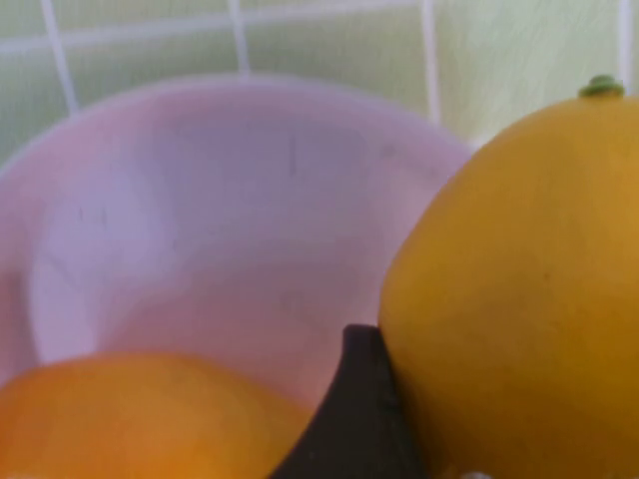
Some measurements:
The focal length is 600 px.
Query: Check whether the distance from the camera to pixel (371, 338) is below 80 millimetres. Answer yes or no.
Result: No
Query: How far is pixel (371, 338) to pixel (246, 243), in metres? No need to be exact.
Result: Looks like 0.07 metres.
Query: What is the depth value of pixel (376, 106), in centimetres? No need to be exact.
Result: I'd say 15 centimetres.
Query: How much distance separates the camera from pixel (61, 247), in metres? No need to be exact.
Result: I'd say 0.17 metres.
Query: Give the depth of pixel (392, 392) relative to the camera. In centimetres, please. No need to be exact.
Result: About 9 centimetres from the camera.
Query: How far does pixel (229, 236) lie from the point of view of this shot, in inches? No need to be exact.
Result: The camera is 7 inches from pixel (229, 236).
